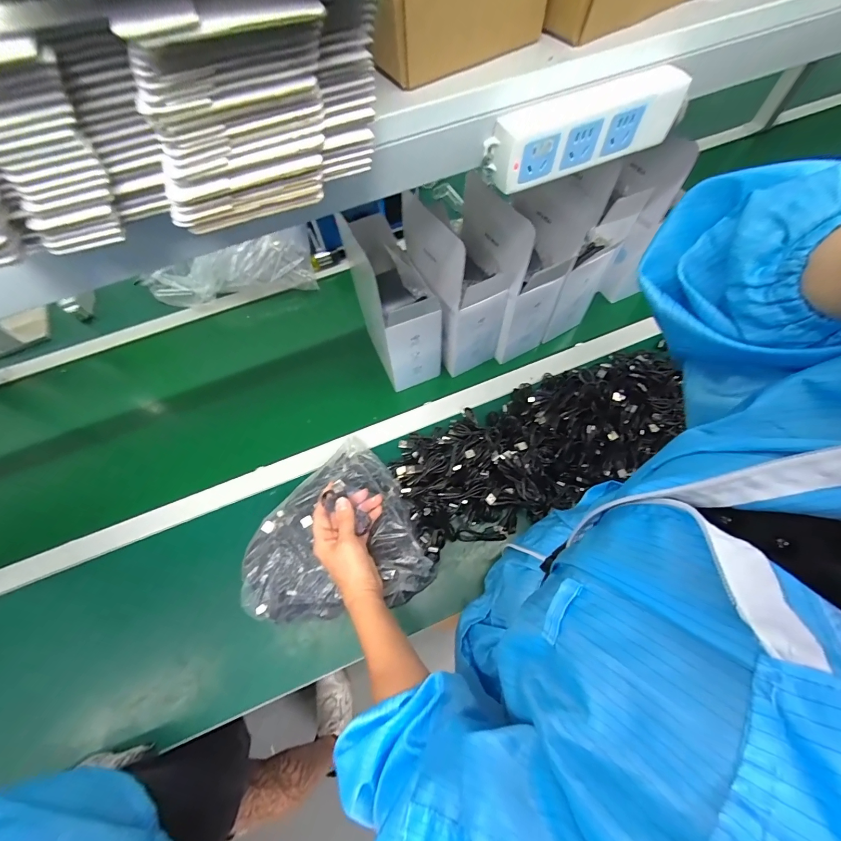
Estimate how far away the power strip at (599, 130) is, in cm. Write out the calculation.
Edge pixels: (483, 161), (687, 93)
Actual size: about 19.7 cm
Apparent size = sqrt((687 - 483)^2 + (161 - 93)^2) = 215 px
Focal length: about 360 px
Depth = focal length * actual size / apparent size = 360 * 19.7 / 215 = 33.0 cm
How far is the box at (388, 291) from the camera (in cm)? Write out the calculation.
Edge pixels: (370, 215), (422, 383)
Actual size: about 30.7 cm
Apparent size = sqrt((422 - 370)^2 + (383 - 215)^2) = 176 px
Depth = focal length * actual size / apparent size = 360 * 30.7 / 176 = 62.8 cm
